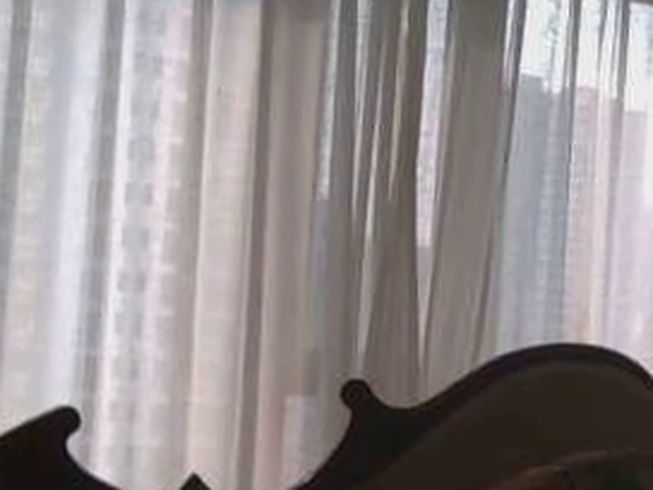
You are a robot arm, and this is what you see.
| viewer distance to the surface at x=70, y=126 (m) | 2.41 |
| lens-to-surface at x=303, y=443 distance (m) | 2.48 |
| farther from viewpoint the surface at x=541, y=22 vs the surface at x=116, y=452 | surface at x=541, y=22 |
| camera-to-surface at x=502, y=251 distance (m) | 2.68 |
